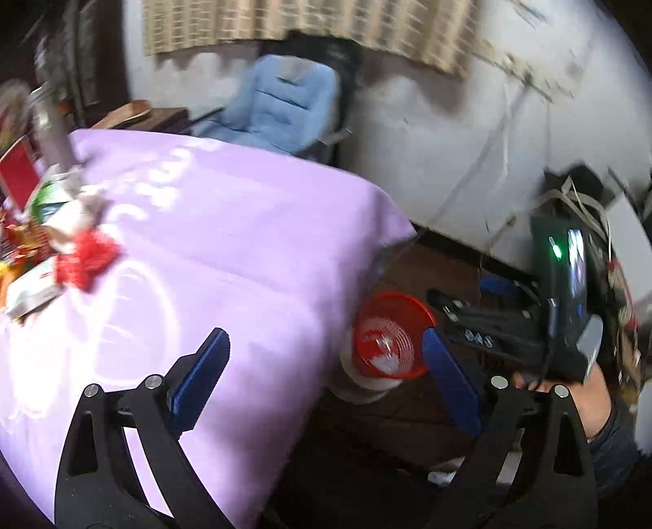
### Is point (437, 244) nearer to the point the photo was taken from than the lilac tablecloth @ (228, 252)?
no

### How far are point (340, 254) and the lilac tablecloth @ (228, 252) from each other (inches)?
3.7 in

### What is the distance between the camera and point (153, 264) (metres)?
0.187 m

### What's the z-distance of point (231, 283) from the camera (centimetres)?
18.3 cm

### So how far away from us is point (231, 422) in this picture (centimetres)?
12.4 cm

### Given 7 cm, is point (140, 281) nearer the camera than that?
no

